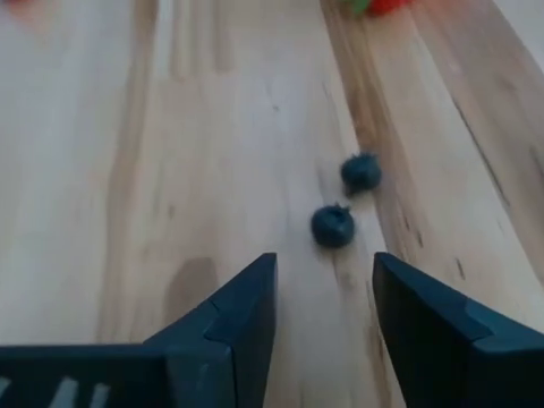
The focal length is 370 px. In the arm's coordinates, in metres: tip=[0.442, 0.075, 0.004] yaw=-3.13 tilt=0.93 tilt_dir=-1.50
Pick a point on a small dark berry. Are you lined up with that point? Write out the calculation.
Small dark berry: at (331, 221)
Where the gripper would land if it went straight down: (326, 284)
Gap right in the picture ≈ 0.002 m
Gap up in the picture ≈ 0.017 m
Picture right, in the arm's axes = (cos(yaw), sin(yaw)) = (cos(-3.13), sin(-3.13)) = (-1.000, -0.012)
Picture up, in the arm's axes = (-sin(yaw), cos(yaw)) = (0.012, -1.000)
Move = gap right × picture right + gap up × picture up = 0.002 × (-1.000, -0.012) + 0.017 × (0.012, -1.000) = (-0.002, -0.017) m
New position = tip + move = (0.442, 0.075) + (-0.002, -0.017) = (0.440, 0.058) m
Distance to move = √((-0.002)² + (-0.017)²) = 0.017 m
Lined up (within 0.02 m)? 0.017 < 0.02, so yes
